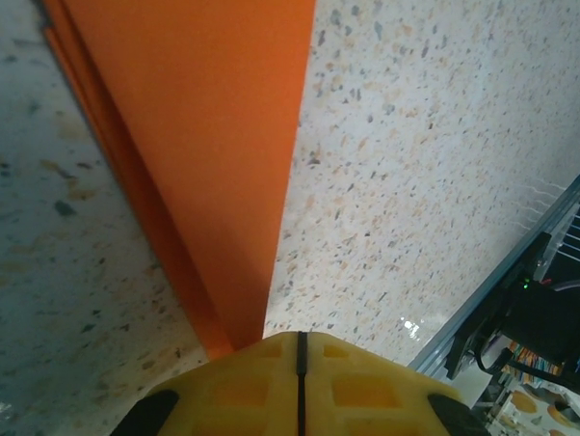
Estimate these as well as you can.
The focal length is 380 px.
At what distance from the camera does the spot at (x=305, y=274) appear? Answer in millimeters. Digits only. 107
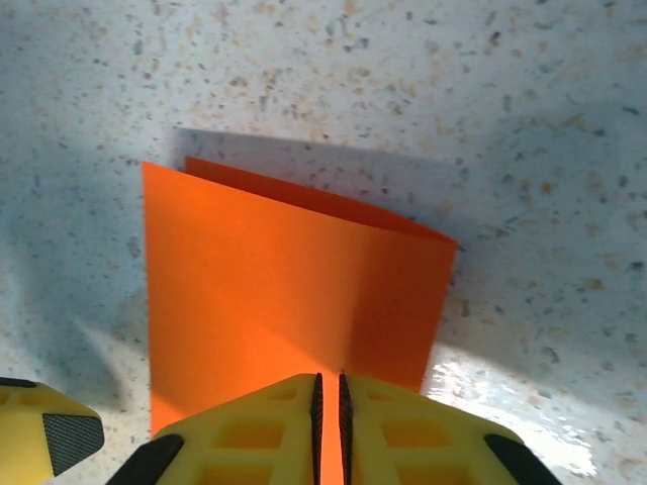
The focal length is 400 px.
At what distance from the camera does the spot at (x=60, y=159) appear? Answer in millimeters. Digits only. 164
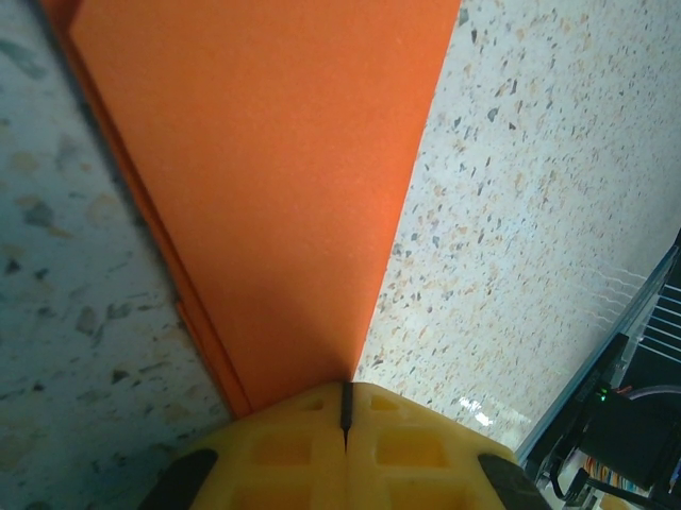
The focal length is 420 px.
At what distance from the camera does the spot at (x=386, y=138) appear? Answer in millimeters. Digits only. 71
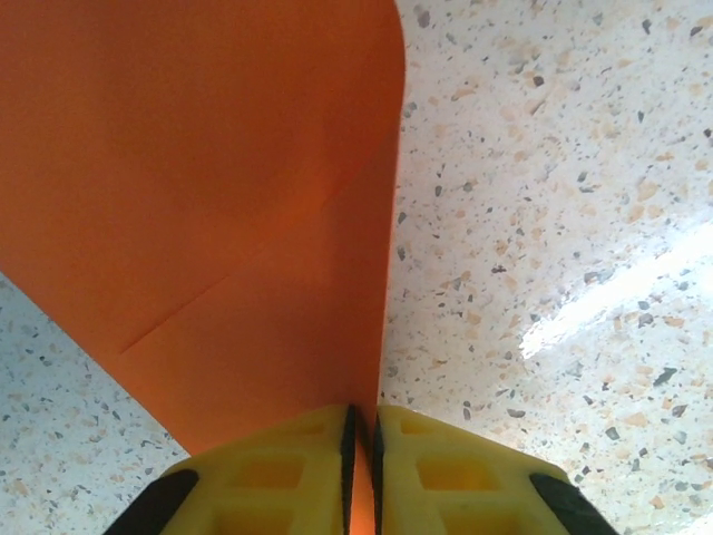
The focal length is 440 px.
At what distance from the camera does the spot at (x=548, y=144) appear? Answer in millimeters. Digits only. 92
